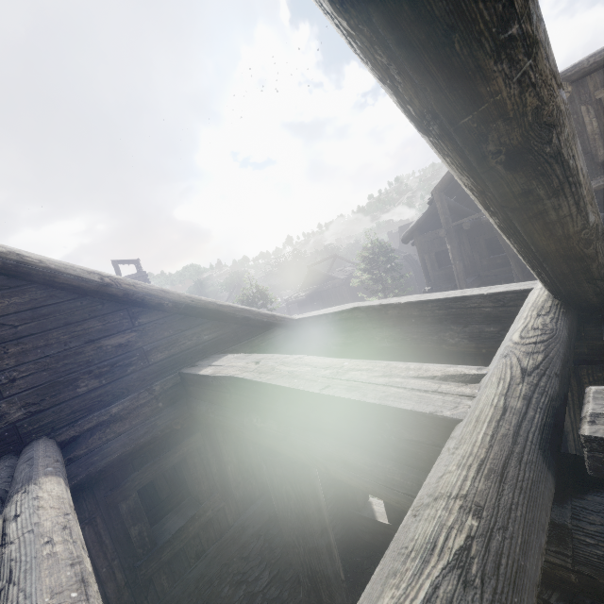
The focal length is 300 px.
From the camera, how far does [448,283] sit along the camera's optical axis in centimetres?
1609

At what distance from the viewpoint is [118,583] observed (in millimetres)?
3914

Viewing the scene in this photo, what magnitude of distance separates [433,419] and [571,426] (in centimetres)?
303

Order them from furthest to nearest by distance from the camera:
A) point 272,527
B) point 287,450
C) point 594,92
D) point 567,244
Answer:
point 594,92 → point 272,527 → point 287,450 → point 567,244

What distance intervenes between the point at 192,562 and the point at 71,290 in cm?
439

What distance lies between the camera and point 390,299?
472 centimetres

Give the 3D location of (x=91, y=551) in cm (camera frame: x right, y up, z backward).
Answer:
(-260, -308, -373)

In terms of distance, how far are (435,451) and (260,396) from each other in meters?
1.70

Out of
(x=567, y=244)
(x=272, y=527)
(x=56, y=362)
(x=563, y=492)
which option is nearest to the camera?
(x=563, y=492)

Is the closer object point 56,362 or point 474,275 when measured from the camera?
point 56,362

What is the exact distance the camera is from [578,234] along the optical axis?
5.56 ft

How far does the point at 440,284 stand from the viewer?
16406 mm

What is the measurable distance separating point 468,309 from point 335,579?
3507 mm

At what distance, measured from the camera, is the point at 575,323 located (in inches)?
96.0

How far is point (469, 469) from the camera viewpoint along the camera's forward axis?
3.83 feet

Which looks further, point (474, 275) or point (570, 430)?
point (474, 275)

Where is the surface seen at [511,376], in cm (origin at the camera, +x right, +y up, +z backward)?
(117, -41, -169)

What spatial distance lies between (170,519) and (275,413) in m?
3.45

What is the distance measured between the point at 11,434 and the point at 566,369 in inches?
205

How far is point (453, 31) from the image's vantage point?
0.84 m

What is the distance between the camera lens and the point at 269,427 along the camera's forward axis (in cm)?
289

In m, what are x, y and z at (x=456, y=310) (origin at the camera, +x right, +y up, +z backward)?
(1.97, -0.10, -3.85)

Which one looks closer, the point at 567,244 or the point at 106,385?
the point at 567,244
